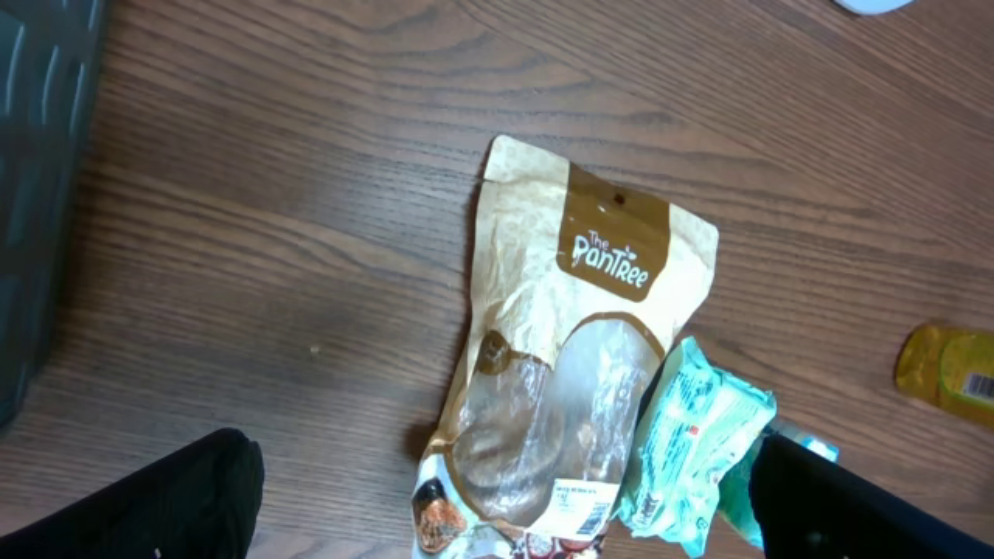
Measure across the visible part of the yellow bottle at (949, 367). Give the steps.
Actual span ≈ 5.9 cm
Opposite edges: (942, 408), (957, 329)
Span in the image = sqrt((957 - 942)^2 + (408 - 329)^2) = 80 px
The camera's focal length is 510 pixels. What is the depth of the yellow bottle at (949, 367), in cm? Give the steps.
Distance = focal length * actual span / span in the image = 510 * 5.9 / 80 = 37.6 cm
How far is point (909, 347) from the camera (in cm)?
37.9
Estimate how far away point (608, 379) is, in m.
0.282
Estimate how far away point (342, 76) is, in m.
0.243
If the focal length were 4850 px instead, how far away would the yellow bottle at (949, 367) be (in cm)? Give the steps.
Distance = focal length * actual span / span in the image = 4850 * 5.9 / 80 = 357.7 cm
